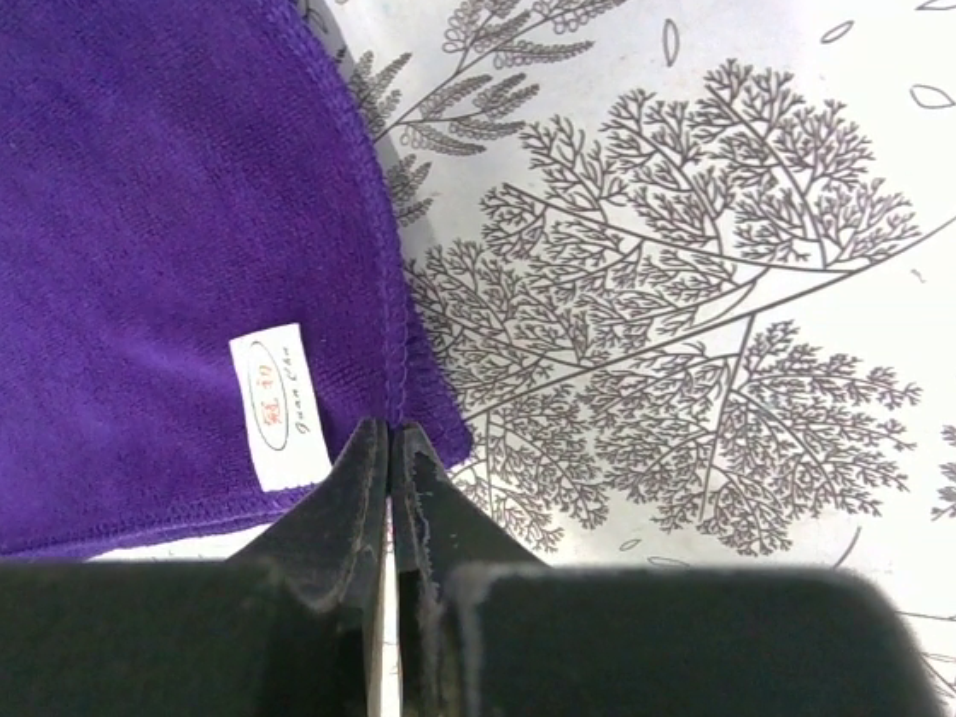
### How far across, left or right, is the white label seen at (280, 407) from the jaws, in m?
left by 0.027

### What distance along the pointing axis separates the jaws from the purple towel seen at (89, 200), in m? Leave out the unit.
0.059

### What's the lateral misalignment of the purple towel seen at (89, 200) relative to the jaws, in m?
left by 0.073

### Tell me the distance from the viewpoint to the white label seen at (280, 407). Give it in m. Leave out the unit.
0.180

